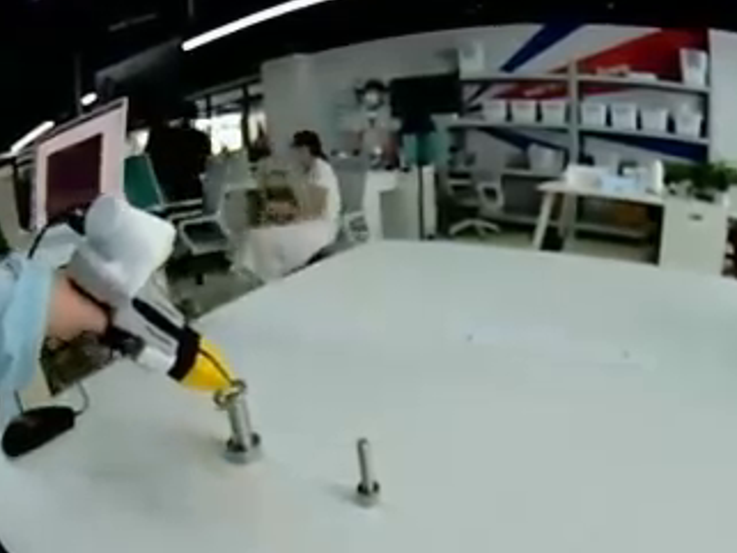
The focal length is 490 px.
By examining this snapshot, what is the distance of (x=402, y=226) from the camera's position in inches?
169.95

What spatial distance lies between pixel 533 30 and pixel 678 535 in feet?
19.385

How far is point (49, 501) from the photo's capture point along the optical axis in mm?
371

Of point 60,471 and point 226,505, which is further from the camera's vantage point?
point 60,471

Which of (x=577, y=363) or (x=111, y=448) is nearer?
(x=111, y=448)

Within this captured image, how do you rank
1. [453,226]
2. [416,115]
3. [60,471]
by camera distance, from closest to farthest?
[60,471], [416,115], [453,226]

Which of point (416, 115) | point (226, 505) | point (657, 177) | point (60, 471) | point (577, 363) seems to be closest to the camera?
point (226, 505)

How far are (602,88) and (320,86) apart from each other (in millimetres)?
3623

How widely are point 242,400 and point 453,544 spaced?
22.9cm

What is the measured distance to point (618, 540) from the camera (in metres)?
0.288

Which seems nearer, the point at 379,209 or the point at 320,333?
the point at 320,333

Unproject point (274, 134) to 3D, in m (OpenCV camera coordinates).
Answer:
(-1.275, -1.994, 6.412)

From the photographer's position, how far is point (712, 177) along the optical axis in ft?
8.729

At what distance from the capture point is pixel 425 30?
5.515m

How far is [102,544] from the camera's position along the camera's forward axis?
31.9 cm

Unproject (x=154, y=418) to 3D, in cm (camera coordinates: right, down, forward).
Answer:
(-25.6, 16.0, 51.9)

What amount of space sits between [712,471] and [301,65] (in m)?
6.657

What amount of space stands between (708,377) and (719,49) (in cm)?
529.2

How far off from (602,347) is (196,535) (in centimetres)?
56.2

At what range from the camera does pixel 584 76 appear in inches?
183.95

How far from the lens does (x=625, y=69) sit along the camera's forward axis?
450.2cm

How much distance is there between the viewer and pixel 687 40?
13.172 ft

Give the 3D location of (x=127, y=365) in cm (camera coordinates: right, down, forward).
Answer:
(-37.5, 12.4, 67.8)
